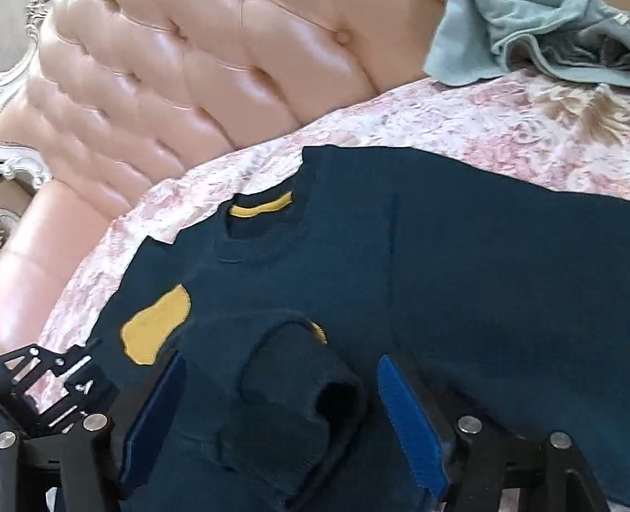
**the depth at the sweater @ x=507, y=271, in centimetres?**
13cm

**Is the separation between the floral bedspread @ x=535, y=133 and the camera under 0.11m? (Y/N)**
N

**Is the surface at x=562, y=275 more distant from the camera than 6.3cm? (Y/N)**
Y

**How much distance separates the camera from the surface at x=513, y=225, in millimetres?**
145mm

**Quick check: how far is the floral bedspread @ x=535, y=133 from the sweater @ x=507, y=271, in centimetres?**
12cm

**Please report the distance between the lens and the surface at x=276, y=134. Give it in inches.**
19in

